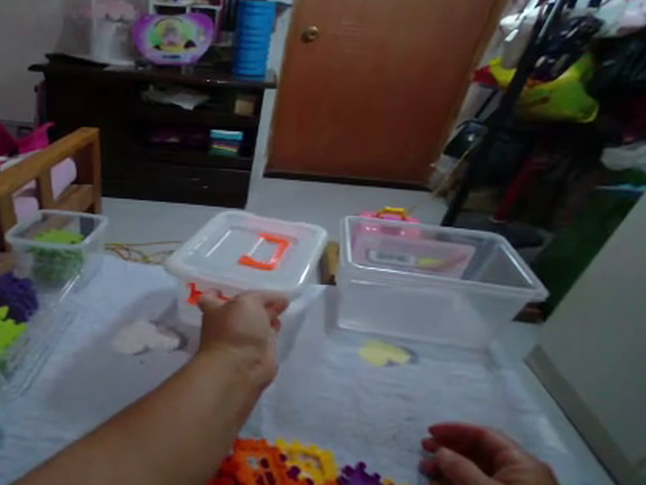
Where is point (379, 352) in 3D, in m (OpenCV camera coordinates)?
(0.054, 0.159, 0.573)

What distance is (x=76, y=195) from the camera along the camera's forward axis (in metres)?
1.036

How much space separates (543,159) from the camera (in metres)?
2.196

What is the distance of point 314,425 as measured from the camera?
0.455 meters

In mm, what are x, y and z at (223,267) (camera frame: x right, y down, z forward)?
(-106, 34, 499)

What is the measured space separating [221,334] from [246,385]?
0.049 metres

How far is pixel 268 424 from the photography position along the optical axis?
0.444 metres

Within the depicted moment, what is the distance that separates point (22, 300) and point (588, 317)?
1.159 m

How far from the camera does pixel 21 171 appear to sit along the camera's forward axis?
714 millimetres

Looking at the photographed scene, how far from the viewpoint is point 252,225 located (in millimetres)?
612

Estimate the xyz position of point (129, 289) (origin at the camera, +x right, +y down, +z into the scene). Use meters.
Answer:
(-0.247, 0.080, 0.584)

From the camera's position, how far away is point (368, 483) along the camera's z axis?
40.3cm

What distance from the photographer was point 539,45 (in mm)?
1248

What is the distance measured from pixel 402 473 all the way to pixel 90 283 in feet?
1.399

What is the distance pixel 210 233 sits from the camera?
0.569 m
